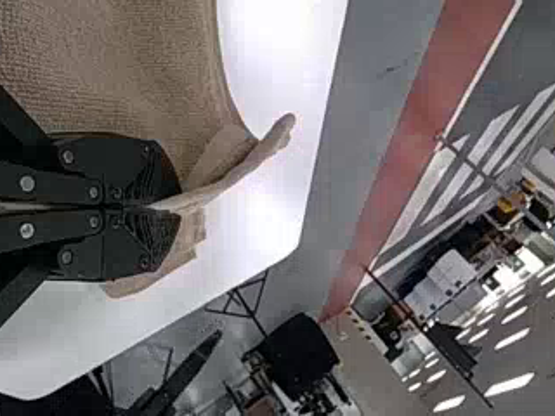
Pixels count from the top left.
In camera coordinates, the spot at pixel x=425, y=241 has a depth of 6.8 m.
By my estimate, the spot at pixel x=365, y=344 is 6.6 m from the camera.
The camera sees the spot at pixel x=477, y=136 at a depth of 4.1 m.
The actual distance between the spot at pixel x=333, y=236 and the spot at pixel x=477, y=136 is close to 2.1 m.
From the lens, the spot at pixel x=484, y=139 is about 4.4 m away.
Comparing the spot at pixel x=333, y=236 with the spot at pixel x=430, y=28, the object at greater depth is the spot at pixel x=333, y=236.
